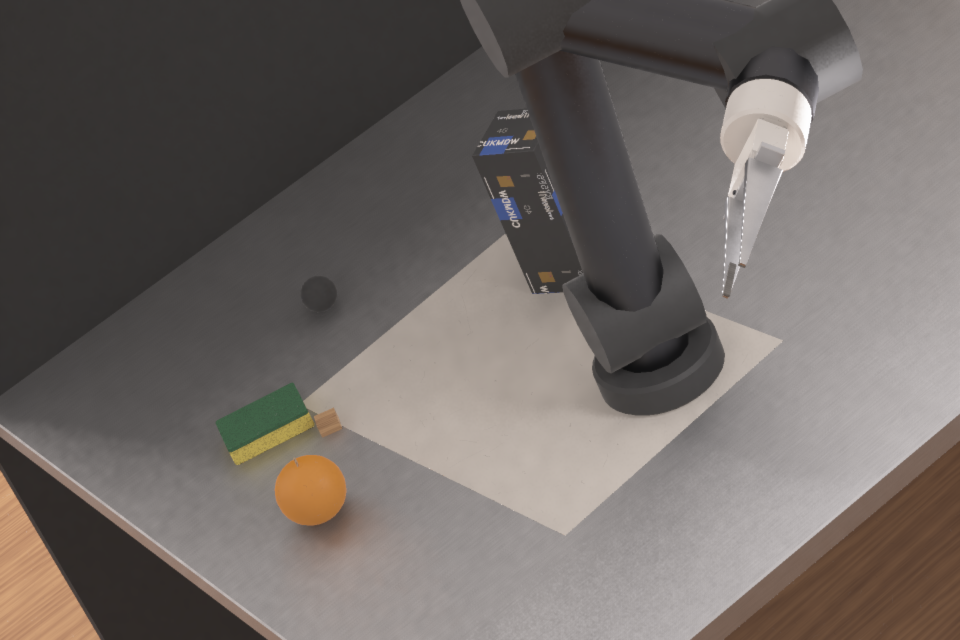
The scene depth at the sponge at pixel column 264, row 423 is 3.0 m.
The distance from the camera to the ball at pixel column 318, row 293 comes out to 3.2 m.
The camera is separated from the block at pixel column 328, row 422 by 3.0 m.
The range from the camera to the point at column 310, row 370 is 3.1 m.
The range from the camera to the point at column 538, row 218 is 3.0 m.
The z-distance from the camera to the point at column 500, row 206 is 3.0 m.
